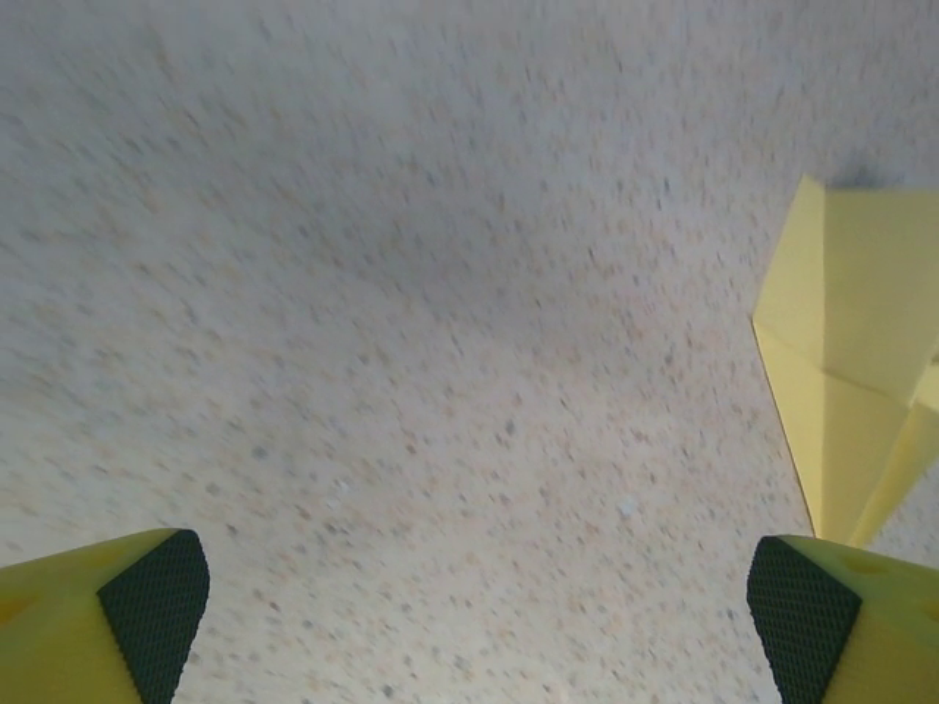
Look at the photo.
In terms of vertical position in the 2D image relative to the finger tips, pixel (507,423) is further up.
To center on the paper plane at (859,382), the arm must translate right.
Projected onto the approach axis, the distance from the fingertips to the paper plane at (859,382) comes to 6.9 inches.
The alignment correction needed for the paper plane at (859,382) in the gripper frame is 7.3 inches right and 2.6 inches down.
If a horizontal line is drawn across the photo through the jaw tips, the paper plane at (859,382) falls above it.
